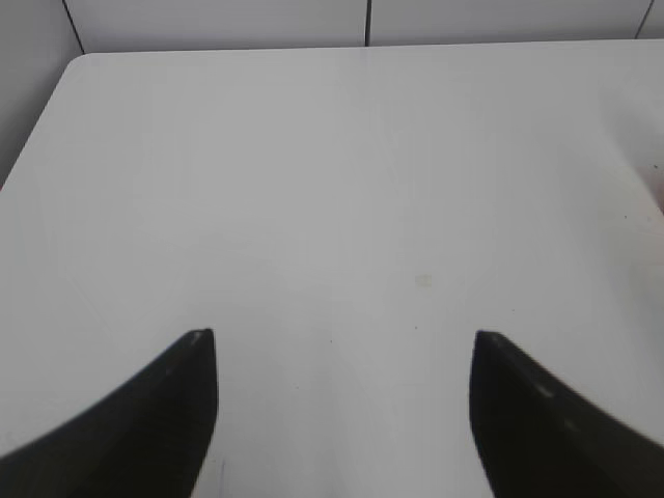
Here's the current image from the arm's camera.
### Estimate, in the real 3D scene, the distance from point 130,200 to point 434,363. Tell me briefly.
About 31.2cm, straight-line.

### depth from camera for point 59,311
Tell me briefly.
39.6cm or so.

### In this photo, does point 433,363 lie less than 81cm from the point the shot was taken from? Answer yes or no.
Yes

